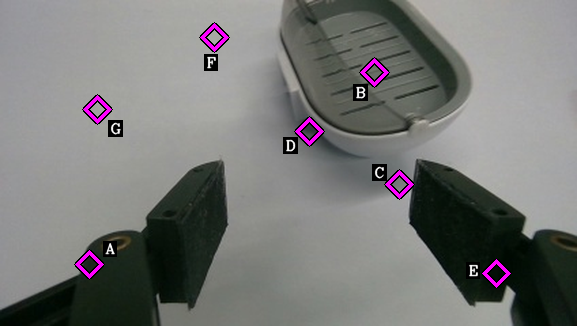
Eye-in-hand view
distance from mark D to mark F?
I get 11.8 centimeters.
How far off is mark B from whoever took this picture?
The depth is 17.5 centimeters.
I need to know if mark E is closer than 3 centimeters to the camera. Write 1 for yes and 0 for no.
0
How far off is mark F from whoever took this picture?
Close to 23.4 centimeters.
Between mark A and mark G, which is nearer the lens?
Pretty sure it's mark A.
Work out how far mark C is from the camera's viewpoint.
17.0 centimeters.
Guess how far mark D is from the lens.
Looks like 18.6 centimeters.
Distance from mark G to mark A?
Around 14.8 centimeters, point to point.
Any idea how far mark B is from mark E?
That's roughly 13.4 centimeters.
